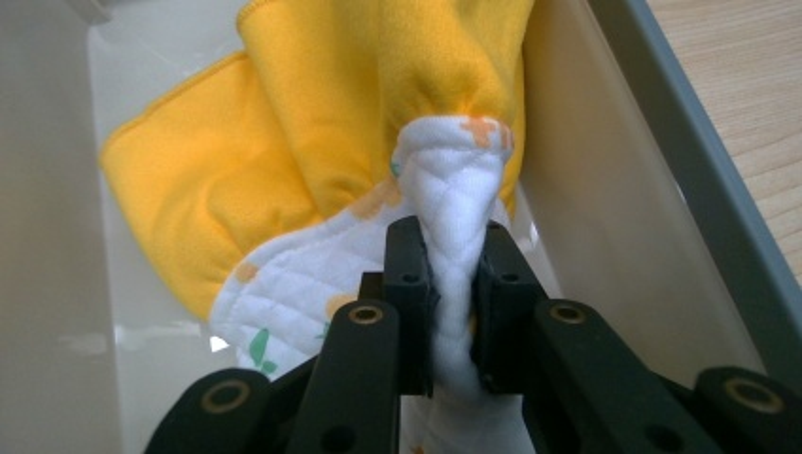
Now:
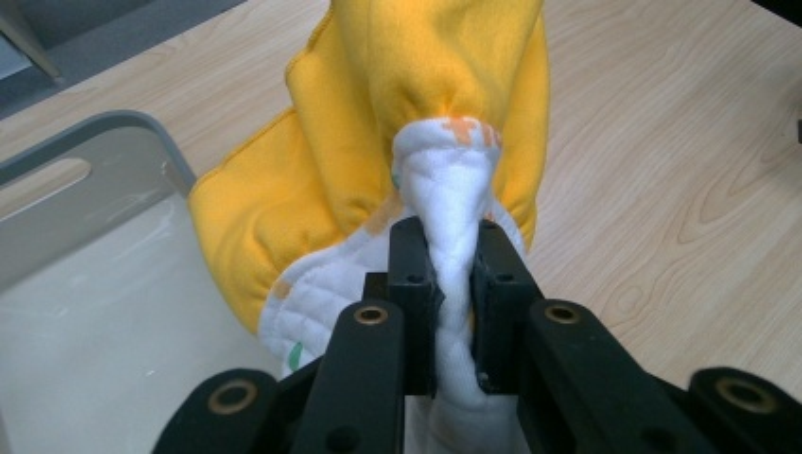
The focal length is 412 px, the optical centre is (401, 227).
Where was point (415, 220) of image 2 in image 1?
moved
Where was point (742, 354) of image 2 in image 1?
out of view
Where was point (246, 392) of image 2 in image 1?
on the gripper
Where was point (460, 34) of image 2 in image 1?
moved
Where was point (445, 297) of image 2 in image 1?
moved
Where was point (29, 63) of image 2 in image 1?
out of view
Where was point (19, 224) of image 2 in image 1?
out of view
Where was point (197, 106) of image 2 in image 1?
out of view
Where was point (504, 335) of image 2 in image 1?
on the gripper
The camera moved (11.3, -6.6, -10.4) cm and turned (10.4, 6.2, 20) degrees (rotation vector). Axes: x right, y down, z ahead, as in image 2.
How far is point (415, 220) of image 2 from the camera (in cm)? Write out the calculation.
In image 1: it moved, so can't triangulate
Depth by eye ≈ 10.6 cm
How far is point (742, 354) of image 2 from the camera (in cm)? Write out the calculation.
In image 1: out of view, so can't triangulate
Depth by eye ≈ 27.5 cm
